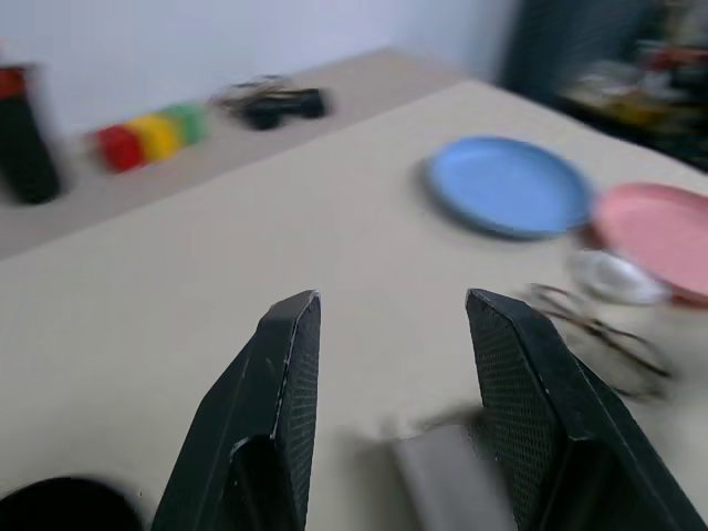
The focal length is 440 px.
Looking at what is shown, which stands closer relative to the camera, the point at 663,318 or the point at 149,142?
the point at 663,318

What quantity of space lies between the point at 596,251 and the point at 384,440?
0.931ft

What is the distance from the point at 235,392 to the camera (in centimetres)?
6.6

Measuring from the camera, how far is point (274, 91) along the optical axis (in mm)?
653

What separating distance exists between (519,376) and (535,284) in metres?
0.37

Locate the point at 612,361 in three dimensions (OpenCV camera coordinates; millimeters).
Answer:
(211, 78, 358)

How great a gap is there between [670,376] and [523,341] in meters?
0.37

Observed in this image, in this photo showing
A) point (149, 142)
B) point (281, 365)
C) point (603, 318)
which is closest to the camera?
point (281, 365)

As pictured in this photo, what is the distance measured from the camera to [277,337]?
75 millimetres

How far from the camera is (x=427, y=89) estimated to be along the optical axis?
2.426 feet

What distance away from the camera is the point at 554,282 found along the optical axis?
1.379ft

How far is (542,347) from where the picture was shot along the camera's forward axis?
72 millimetres

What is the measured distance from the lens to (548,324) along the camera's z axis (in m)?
0.08

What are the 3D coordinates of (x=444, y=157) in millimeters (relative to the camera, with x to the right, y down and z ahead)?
(110, -134, 540)

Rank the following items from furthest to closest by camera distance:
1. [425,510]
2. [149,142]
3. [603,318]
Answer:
[149,142] → [603,318] → [425,510]

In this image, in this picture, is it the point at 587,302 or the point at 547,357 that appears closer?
the point at 547,357

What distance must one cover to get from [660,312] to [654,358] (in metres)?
0.06

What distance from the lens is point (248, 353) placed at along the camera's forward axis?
0.07 meters

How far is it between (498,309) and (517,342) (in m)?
0.01

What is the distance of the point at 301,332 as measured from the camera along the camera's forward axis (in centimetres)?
8.2

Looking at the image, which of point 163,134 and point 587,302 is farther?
point 163,134

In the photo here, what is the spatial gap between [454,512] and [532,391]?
0.24 m

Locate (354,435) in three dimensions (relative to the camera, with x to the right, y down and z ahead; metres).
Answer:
(0.000, 0.114, 0.296)
